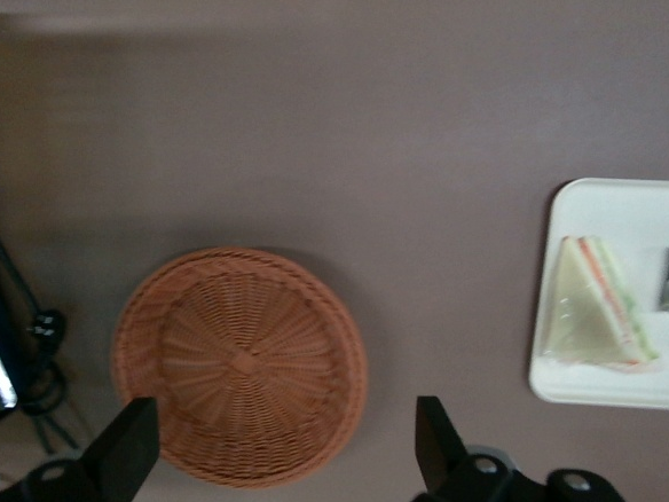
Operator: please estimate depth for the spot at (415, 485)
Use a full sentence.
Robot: The distance between the lens and the spot at (415, 485) is 22.6 inches.
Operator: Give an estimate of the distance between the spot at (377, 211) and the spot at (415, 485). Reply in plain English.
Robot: Straight-line distance, the spot at (377, 211) to the spot at (415, 485): 14.2 inches.
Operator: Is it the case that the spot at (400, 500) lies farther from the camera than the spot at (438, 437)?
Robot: Yes
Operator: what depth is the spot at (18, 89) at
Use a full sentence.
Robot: Relative to the camera, the spot at (18, 89) sits at a depth of 20.4 inches.
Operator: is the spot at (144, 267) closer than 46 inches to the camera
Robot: Yes
